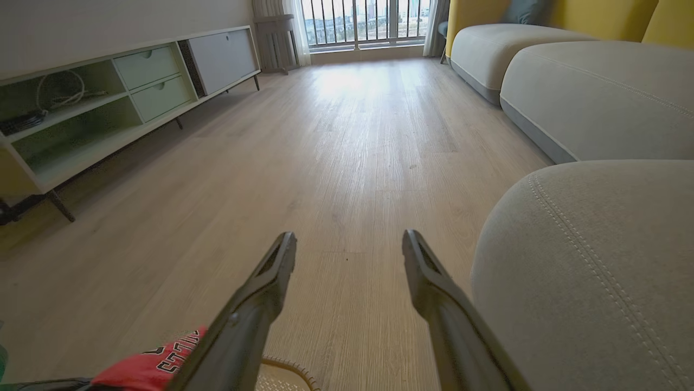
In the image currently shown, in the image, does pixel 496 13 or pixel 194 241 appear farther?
pixel 496 13

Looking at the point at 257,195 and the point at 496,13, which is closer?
the point at 257,195

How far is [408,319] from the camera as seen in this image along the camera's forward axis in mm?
557

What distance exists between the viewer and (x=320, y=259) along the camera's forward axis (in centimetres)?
71.7

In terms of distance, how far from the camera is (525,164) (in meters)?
0.993

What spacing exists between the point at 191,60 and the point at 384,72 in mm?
1693

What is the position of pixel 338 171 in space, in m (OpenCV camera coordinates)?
(-0.032, -0.092, 1.093)

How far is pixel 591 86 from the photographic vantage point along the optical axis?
737 mm

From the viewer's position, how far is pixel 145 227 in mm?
918

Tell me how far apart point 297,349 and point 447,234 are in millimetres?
477

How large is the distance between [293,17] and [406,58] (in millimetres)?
1344

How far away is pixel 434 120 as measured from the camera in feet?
4.717

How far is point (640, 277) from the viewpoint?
0.201 meters

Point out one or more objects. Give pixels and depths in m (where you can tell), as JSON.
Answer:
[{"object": "seat", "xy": [585, 260], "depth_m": 0.238}, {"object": "low cabinet", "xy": [108, 103]}]

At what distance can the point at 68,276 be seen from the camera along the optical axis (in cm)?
75.9

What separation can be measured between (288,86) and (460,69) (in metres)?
1.490

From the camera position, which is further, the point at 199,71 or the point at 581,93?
the point at 199,71

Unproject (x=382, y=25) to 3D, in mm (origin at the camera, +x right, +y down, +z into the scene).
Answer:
(449, -2076, 3256)
